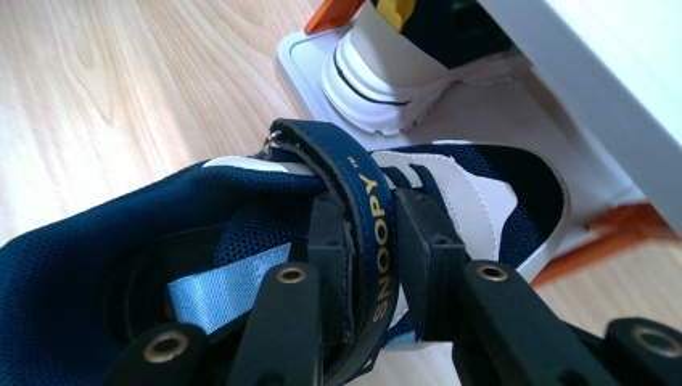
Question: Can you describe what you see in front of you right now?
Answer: My dark gripper fingers are closed around the strap of a navy and white shoe. Another shoe with a chunky white sole sits on a white rack with orange parts. The surface below has a light wood-grain look.

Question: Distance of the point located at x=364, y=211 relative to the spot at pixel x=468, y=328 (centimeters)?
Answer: 3.6cm

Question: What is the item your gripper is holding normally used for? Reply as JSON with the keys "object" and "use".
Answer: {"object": "shoe", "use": "worn on the foot to protect and cushion it while walking"}

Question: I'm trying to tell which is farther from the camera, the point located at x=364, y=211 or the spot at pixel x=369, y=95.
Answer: the spot at pixel x=369, y=95

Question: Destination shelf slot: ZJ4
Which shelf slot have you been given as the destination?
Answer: Slot ZJ4

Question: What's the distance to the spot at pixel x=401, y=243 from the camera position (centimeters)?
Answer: 9.0cm

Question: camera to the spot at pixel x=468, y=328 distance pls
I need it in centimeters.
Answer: 6.8cm

